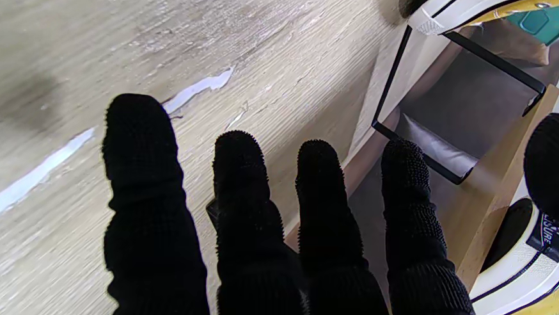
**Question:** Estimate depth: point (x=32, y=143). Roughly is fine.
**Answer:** 114 millimeters

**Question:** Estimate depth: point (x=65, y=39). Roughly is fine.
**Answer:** 101 millimeters

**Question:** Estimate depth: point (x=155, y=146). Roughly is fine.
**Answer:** 85 millimeters

